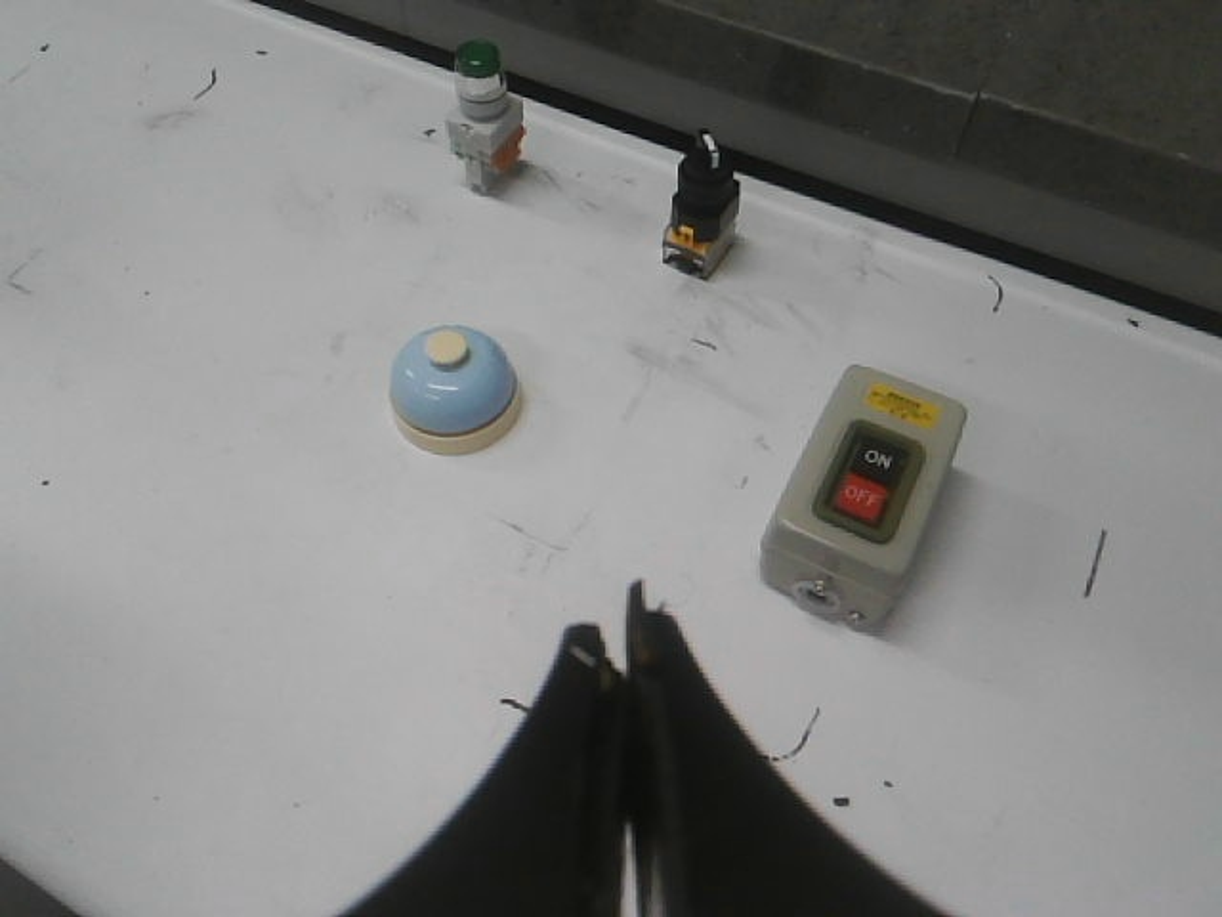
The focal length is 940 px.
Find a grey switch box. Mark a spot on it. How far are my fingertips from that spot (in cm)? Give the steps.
Where the fingertips would meet: at (629, 694), depth: about 11.7 cm
Grey switch box: at (842, 539), depth: about 36.4 cm
Forward = object depth - fingertip depth = 36.4 - 11.7 = 24.7 cm
Right of the fingertips: about 8.9 cm
Down from the fingertips: about 0.8 cm
Straight-line distance = sqrt(forward^2 + right^2 + down^2) = sqrt(24.7^2 + 8.9^2 + 0.8^2) = 26.3 cm
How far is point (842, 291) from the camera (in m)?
0.507
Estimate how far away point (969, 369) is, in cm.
47.7
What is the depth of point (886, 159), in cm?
51.3
